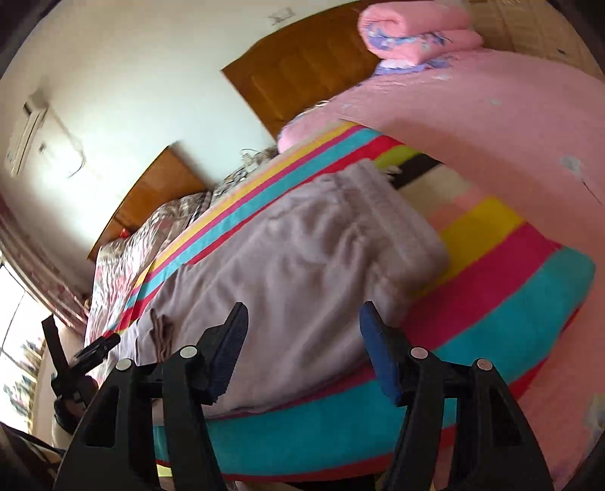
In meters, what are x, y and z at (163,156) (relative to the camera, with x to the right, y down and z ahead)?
(-1.009, -0.665, 1.346)

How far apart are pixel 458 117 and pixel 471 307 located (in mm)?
533

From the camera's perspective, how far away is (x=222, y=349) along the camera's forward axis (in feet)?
0.258

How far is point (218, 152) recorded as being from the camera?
1.482 metres

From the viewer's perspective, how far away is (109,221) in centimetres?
151.5

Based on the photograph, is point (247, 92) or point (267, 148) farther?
point (267, 148)

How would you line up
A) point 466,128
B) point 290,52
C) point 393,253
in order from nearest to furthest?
point 393,253 < point 466,128 < point 290,52

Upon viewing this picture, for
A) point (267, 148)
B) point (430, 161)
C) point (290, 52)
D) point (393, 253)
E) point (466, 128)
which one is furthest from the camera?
point (267, 148)

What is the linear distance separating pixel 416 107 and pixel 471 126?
24.5cm

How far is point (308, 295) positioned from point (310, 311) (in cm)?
1.7

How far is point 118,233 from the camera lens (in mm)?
1577

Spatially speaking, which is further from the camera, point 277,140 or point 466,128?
point 277,140

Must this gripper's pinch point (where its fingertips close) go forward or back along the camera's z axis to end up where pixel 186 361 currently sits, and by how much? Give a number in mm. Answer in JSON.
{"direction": "back", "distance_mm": 63}

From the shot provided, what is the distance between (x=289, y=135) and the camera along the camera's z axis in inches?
39.87

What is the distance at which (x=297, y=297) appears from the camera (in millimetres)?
202

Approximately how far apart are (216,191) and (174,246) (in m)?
1.006

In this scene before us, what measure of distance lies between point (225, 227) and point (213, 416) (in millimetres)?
339

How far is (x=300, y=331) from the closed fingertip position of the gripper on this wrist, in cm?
5.5

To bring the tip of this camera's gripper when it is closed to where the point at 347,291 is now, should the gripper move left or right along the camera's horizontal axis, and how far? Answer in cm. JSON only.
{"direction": "right", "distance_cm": 3.2}

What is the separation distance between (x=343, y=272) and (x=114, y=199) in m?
2.120

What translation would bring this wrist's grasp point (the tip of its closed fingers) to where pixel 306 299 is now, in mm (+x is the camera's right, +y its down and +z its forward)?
(0, 6, 66)

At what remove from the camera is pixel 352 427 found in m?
0.123

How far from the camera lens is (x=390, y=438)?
0.106 meters

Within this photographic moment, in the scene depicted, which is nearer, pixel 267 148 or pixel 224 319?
pixel 224 319

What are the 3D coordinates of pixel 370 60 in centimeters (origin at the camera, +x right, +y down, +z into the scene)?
(42.3, -121.4, 108.0)

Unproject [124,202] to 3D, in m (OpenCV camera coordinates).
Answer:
(-1.472, -0.388, 1.456)

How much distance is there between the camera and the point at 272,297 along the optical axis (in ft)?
0.732
